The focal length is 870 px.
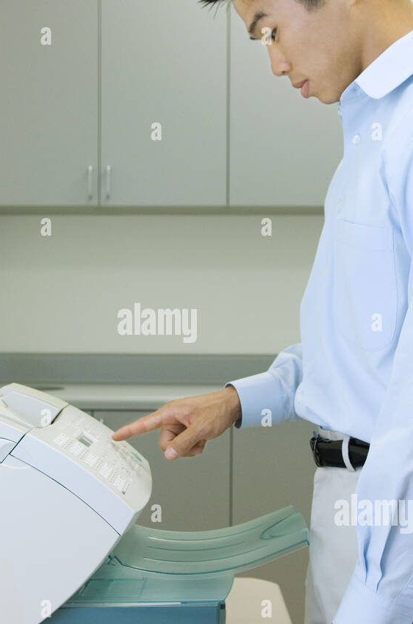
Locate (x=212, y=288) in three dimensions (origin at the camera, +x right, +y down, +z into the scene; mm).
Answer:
(19, -82, 3118)

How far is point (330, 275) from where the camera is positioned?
1059 mm

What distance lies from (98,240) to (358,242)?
7.18ft

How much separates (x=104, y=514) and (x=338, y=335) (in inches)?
13.6

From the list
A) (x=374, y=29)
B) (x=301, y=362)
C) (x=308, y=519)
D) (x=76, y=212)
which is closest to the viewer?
(x=374, y=29)

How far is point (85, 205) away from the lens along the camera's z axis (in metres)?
2.81

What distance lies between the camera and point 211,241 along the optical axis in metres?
3.11

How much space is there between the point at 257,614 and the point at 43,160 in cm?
189

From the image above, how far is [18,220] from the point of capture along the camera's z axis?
3075mm

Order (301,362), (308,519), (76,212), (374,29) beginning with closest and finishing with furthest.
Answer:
1. (374,29)
2. (301,362)
3. (308,519)
4. (76,212)

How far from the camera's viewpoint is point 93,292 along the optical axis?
310cm

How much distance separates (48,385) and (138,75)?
106 centimetres

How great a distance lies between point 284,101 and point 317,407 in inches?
76.7

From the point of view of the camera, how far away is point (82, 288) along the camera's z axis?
3098mm

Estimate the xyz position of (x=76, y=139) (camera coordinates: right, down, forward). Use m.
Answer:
(-0.42, -0.55, 2.79)

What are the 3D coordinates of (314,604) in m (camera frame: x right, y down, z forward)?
(0.14, 0.38, 1.12)

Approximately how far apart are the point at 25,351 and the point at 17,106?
2.79ft

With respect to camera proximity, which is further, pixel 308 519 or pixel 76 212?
pixel 76 212

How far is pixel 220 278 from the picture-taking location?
10.2 feet

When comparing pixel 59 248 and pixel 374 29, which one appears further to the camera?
pixel 59 248

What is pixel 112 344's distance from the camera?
10.2ft

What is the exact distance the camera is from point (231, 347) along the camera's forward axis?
3115 mm
